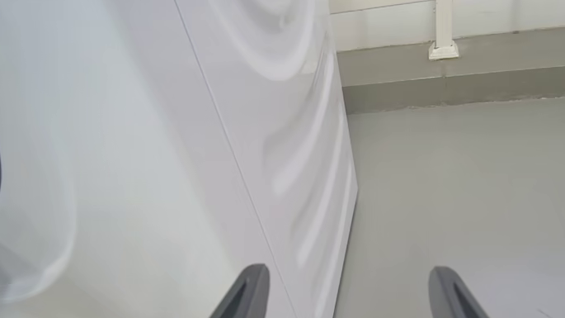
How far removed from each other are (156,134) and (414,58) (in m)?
0.91

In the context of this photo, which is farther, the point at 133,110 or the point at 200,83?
the point at 200,83

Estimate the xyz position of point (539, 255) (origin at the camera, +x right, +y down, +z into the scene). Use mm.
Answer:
(354, 131, 512)

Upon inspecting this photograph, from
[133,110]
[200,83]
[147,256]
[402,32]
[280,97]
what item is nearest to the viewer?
[133,110]

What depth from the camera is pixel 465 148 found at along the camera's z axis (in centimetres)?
77.5

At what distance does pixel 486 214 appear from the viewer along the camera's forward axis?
60.8cm

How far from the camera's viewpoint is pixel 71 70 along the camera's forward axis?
222 mm

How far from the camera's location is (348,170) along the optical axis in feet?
2.16

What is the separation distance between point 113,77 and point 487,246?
1.742 feet

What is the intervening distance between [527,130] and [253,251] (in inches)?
27.45

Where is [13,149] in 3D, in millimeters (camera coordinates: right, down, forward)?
(-177, -6, 293)

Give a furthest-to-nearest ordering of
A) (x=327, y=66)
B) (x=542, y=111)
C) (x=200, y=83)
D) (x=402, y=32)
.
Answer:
1. (x=402, y=32)
2. (x=542, y=111)
3. (x=327, y=66)
4. (x=200, y=83)

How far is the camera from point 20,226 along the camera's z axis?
0.34 m

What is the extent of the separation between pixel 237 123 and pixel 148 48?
0.305 ft

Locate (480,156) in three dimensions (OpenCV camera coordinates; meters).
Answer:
(0.372, -0.007, 0.738)

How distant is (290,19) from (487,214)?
1.398ft

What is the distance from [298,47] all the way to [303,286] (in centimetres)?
24.7

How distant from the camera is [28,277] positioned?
373 millimetres

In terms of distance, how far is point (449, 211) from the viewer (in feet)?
2.08

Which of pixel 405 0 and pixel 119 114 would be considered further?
pixel 405 0

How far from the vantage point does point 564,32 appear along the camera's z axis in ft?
3.16

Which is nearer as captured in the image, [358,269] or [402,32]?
[358,269]

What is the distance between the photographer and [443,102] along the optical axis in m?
0.93
